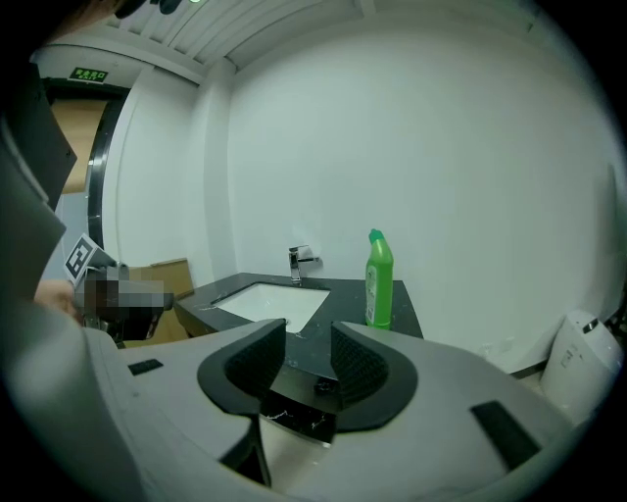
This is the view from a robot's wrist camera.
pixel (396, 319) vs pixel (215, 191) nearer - pixel (396, 319)
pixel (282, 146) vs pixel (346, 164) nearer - pixel (346, 164)
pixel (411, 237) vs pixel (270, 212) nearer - pixel (411, 237)
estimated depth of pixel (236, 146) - 0.834 m
